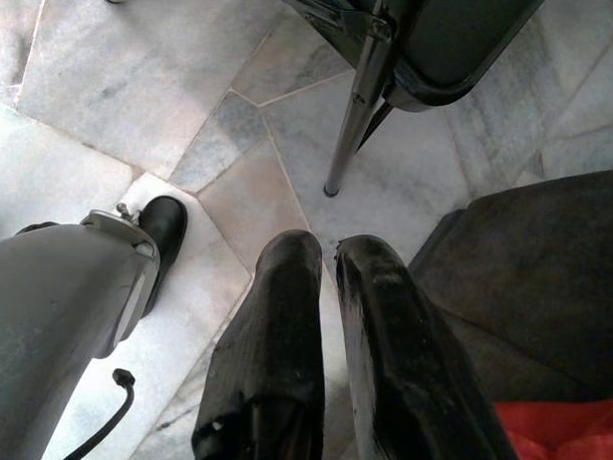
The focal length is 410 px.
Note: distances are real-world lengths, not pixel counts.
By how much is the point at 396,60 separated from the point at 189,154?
45.4cm

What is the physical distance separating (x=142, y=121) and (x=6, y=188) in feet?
0.711

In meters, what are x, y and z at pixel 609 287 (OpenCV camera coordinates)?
(0.246, 0.047, 0.326)

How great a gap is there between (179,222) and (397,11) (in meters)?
0.499

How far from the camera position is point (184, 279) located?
0.638 meters

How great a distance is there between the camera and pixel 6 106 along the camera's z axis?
1.875ft

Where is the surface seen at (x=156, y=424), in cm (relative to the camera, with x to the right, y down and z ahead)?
(-23.7, 30.7, 63.5)

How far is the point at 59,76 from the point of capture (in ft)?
1.904

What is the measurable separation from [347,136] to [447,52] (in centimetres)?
14.0

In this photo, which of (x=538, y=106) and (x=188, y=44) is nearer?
(x=188, y=44)

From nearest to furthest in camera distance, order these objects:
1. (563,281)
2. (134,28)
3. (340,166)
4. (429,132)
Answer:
(563,281) < (340,166) < (134,28) < (429,132)

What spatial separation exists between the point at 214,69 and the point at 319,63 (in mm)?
166

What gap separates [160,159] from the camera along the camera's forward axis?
0.614 meters

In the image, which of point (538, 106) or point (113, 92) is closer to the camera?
point (113, 92)

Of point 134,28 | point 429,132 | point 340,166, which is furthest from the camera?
point 429,132

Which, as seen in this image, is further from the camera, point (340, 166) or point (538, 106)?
point (538, 106)

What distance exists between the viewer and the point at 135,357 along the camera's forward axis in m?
0.620

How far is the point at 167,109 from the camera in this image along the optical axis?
0.609 m

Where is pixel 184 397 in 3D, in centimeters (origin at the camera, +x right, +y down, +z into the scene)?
(-19.5, 26.8, 64.3)

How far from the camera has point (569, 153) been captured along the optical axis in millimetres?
758

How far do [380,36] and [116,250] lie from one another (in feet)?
0.749

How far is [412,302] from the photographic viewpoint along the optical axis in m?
0.068

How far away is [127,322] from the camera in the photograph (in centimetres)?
35.6
